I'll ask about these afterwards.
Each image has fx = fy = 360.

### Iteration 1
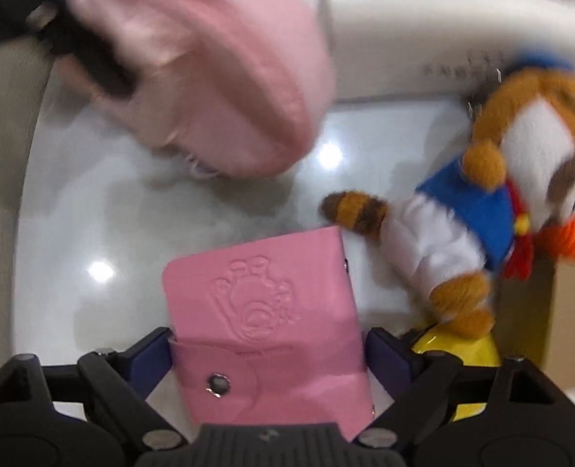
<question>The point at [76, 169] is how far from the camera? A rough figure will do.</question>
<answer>~0.14 m.</answer>
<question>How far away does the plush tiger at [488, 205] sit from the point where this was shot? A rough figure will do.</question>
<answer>~0.12 m.</answer>

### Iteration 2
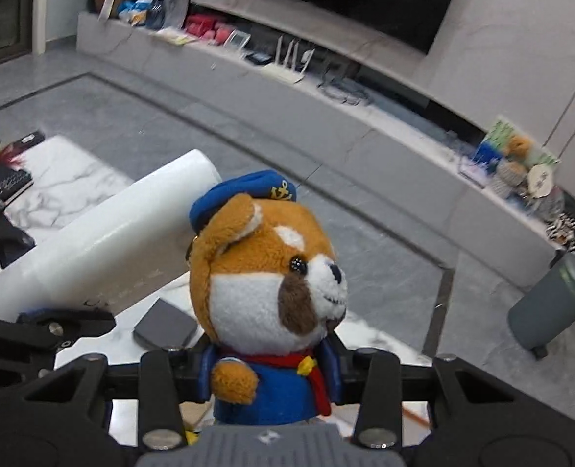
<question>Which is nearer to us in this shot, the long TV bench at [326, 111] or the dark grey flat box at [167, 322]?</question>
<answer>The dark grey flat box.</answer>
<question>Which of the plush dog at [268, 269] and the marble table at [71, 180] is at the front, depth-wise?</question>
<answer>The plush dog.</answer>
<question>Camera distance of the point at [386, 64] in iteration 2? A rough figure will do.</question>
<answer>~1.50 m.</answer>
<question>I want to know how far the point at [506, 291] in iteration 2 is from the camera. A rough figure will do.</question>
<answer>~1.50 m.</answer>
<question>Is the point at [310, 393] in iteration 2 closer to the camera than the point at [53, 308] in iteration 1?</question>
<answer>Yes.</answer>
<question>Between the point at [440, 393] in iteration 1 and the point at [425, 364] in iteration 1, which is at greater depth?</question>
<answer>The point at [425, 364] in iteration 1.</answer>
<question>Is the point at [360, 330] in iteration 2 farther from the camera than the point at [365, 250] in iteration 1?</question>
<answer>Yes.</answer>
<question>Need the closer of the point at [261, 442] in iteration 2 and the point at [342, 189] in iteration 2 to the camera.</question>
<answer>The point at [261, 442] in iteration 2.</answer>
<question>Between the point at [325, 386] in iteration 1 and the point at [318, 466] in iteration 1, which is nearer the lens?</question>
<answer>The point at [318, 466] in iteration 1.</answer>
